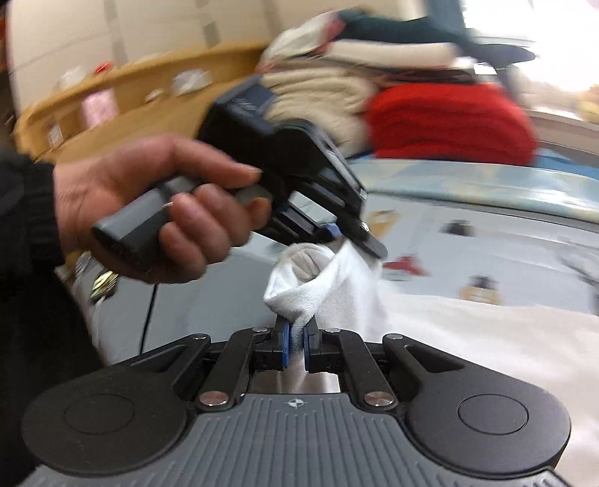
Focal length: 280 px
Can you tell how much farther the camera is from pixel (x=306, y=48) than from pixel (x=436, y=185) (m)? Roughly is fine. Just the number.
0.28
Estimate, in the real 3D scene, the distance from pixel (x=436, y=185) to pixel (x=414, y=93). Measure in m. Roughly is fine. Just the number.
0.32
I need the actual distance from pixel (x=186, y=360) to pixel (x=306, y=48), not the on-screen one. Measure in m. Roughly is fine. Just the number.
1.16
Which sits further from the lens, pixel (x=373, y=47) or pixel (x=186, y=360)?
pixel (x=373, y=47)
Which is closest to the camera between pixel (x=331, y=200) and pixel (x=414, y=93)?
pixel (x=331, y=200)
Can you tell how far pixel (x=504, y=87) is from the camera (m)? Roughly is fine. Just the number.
0.63
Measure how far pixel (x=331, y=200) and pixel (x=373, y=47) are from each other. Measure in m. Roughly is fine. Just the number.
0.91
